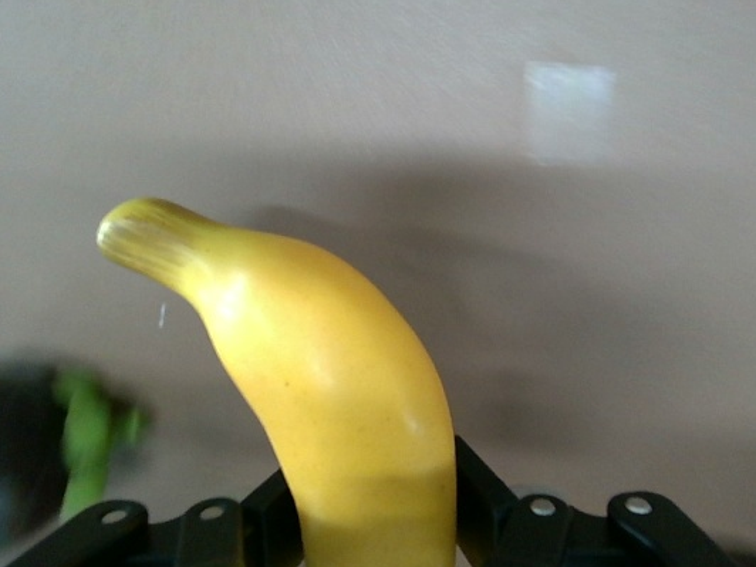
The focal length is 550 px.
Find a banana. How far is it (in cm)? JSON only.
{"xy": [337, 378], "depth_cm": 10.8}
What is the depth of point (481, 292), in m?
0.188
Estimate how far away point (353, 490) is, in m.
0.108
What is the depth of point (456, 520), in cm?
12.7
